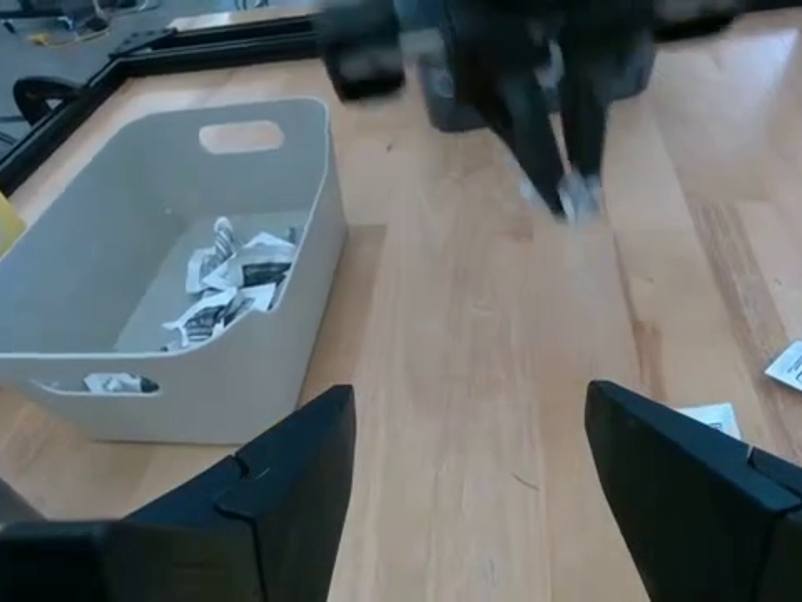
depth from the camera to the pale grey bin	288 mm
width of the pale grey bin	209 mm
